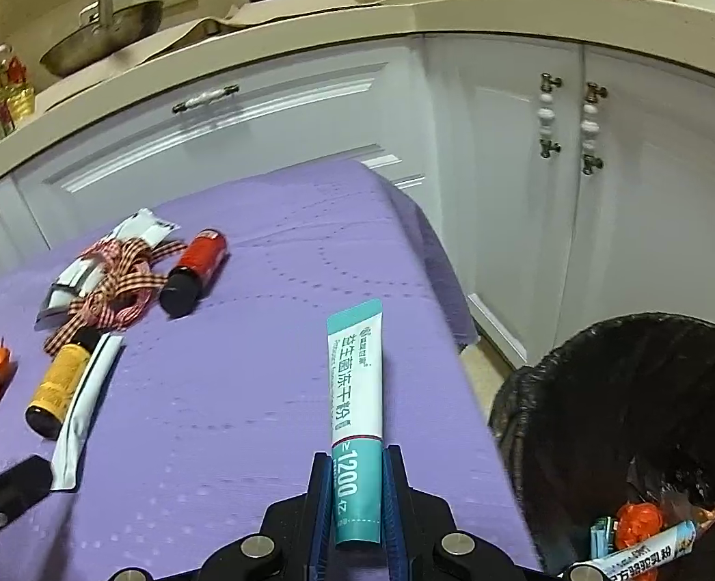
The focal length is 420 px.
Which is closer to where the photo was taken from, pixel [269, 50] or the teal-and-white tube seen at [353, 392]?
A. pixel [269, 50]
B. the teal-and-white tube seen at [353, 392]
B. the teal-and-white tube seen at [353, 392]
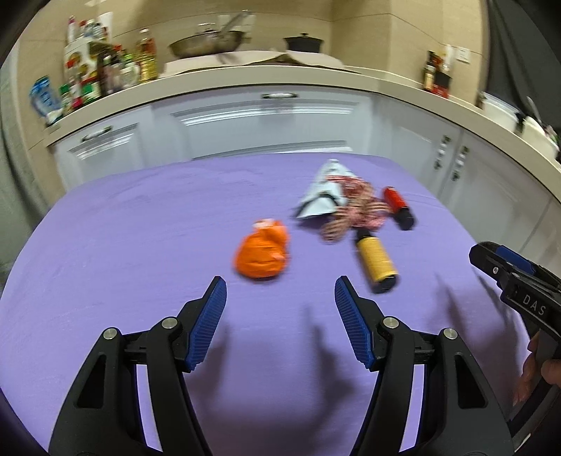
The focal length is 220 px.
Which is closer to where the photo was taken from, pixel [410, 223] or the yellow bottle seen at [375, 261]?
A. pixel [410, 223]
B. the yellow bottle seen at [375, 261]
B. the yellow bottle seen at [375, 261]
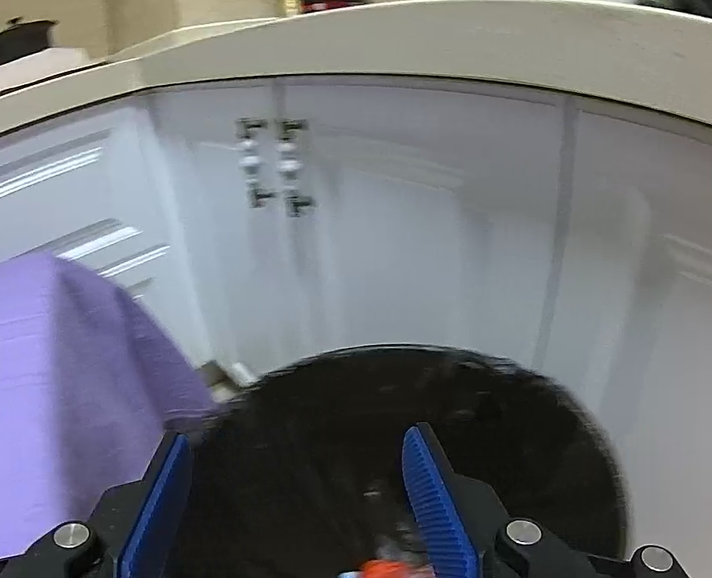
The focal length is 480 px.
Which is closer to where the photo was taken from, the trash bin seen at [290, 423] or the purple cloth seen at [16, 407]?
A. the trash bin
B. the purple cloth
B. the purple cloth
